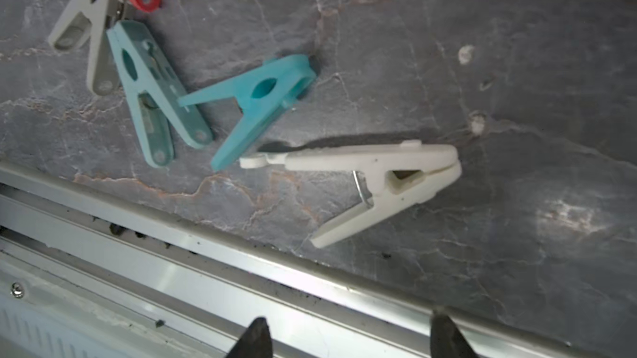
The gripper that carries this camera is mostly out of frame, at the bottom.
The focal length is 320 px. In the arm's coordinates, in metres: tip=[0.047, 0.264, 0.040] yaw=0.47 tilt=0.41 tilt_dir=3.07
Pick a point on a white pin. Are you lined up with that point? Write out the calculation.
White pin: at (375, 175)
Where the gripper would land: (376, 272)
Offset right in the picture: about 0.002 m
Offset up in the picture: about 0.042 m
Picture right, in the arm's axes = (cos(yaw), sin(yaw)) = (cos(0.47), sin(0.47)) = (0.892, 0.453)
Picture up, in the arm's axes = (-sin(yaw), cos(yaw)) = (-0.453, 0.892)
Move = offset right * picture right + offset up * picture up = 0.002 * (0.892, 0.453) + 0.042 * (-0.453, 0.892) = (-0.017, 0.038) m
Goal = tip + move = (0.047, 0.264) + (-0.017, 0.038) = (0.030, 0.302) m
Distance to move = sqrt((-0.017)^2 + 0.038^2) = 0.042 m
Lined up (within 0.02 m)? 0.042 >= 0.02, so no
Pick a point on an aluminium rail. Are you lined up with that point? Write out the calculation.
Aluminium rail: at (326, 273)
Where the gripper would land: (376, 272)
Offset right in the picture: about -0.021 m
Offset up in the picture: about -0.005 m
Picture right, in the arm's axes = (cos(yaw), sin(yaw)) = (cos(0.47), sin(0.47)) = (0.892, 0.453)
Picture up, in the arm's axes = (-sin(yaw), cos(yaw)) = (-0.453, 0.892)
Move = offset right * picture right + offset up * picture up = -0.021 * (0.892, 0.453) + (-0.005) * (-0.453, 0.892) = (-0.016, -0.014) m
Goal = tip + move = (0.047, 0.264) + (-0.016, -0.014) = (0.031, 0.250) m
Distance to move = sqrt((-0.016)^2 + (-0.014)^2) = 0.021 m
Lined up (within 0.02 m)? 0.021 >= 0.02, so no
